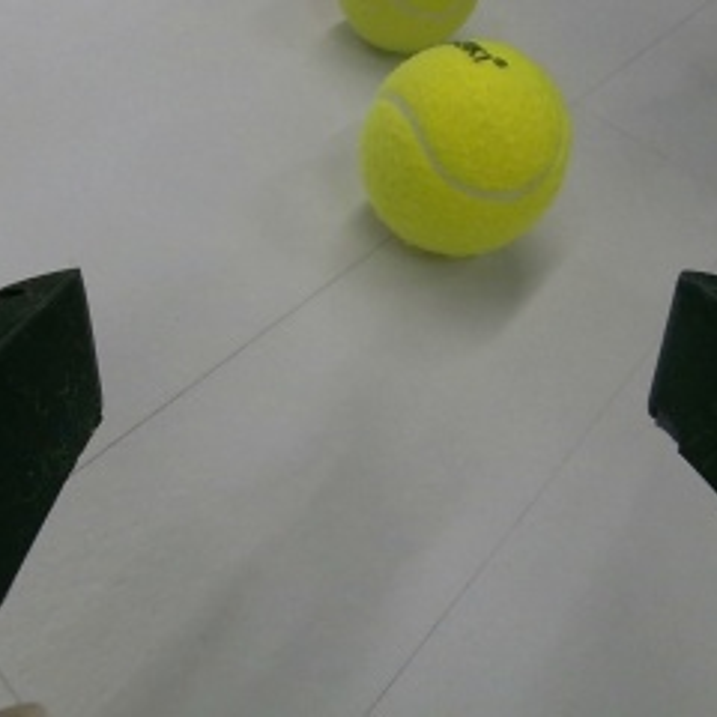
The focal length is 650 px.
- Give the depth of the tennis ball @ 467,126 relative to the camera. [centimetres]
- Somewhere near 17.9 centimetres.
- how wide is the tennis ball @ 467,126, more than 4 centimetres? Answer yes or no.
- Yes.
